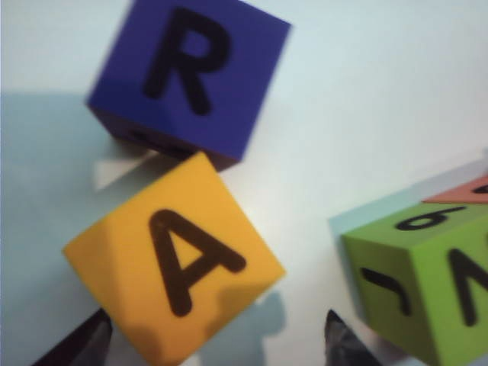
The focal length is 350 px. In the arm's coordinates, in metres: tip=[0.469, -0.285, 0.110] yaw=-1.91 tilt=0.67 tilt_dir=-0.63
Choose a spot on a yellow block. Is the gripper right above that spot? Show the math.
Yellow block: at (173, 258)
Spot straight below the gripper: (215, 320)
Gap right in the picture ~ -0.012 m
Gap up in the picture ~ 0.017 m
Picture right, in the arm's axes = (cos(yaw), sin(yaw)) = (cos(-1.91), sin(-1.91)) = (-0.333, -0.943)
Picture up, in the arm's axes = (-sin(yaw), cos(yaw)) = (0.943, -0.333)
Move = gap right * picture right + gap up * picture up = -0.012 * (-0.333, -0.943) + 0.017 * (0.943, -0.333) = (0.020, 0.006) m
Target = tip + move = (0.469, -0.285) + (0.020, 0.006) = (0.489, -0.279) m
Length of the move = sqrt(0.020**2 + 0.006**2) = 0.021 m
Lined up (within 0.02 m)? 0.021 >= 0.02, so no
